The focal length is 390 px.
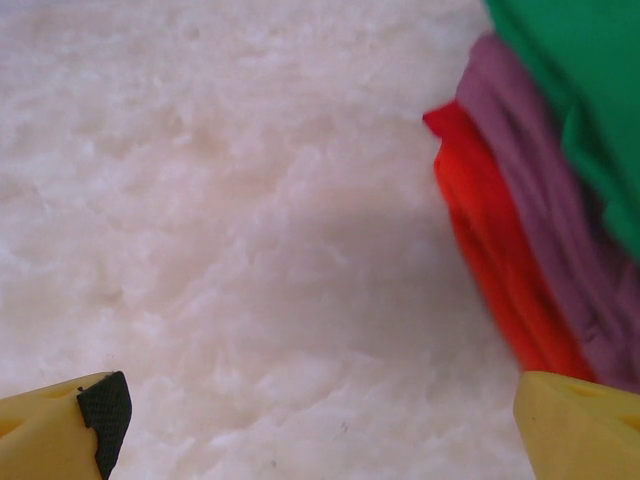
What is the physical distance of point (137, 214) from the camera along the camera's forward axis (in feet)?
0.91

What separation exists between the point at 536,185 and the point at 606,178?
3.5 cm

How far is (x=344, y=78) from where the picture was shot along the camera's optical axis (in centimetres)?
31.1

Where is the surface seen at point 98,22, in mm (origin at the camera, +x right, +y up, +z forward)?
(-227, 227, 398)

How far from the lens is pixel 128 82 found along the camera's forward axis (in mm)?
347

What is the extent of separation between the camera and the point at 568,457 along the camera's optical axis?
75 millimetres

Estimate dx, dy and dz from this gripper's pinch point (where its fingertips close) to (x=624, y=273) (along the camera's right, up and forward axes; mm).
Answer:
(104, 25, 41)

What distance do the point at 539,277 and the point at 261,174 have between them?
0.18 m

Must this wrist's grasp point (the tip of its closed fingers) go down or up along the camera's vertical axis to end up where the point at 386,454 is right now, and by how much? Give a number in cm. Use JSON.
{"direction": "down", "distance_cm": 6.6}

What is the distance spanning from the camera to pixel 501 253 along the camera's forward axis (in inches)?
7.64

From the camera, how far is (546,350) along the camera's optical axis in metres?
0.17

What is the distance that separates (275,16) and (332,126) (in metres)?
0.15

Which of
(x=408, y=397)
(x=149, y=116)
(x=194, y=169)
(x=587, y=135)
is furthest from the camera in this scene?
(x=149, y=116)

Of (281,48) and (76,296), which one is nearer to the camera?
(76,296)

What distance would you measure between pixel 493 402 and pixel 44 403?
187 millimetres

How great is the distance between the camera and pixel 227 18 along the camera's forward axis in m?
0.37

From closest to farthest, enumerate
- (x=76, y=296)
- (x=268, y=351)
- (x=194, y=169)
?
(x=268, y=351), (x=76, y=296), (x=194, y=169)

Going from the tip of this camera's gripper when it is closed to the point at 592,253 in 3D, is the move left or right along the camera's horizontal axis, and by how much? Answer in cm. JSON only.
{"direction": "right", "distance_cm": 10.0}

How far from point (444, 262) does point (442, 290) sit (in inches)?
0.69

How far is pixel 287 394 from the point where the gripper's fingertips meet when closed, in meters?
0.12

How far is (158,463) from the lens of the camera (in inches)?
7.88

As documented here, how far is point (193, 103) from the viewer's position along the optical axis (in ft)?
1.06

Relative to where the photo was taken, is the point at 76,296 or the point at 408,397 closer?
the point at 408,397

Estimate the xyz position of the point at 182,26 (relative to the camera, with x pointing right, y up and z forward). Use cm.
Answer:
(-13.2, 20.9, 37.4)

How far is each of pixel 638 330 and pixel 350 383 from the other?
12.7cm

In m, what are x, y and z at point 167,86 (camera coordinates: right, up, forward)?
(-0.132, 0.136, 0.336)

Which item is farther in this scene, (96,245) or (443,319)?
(96,245)
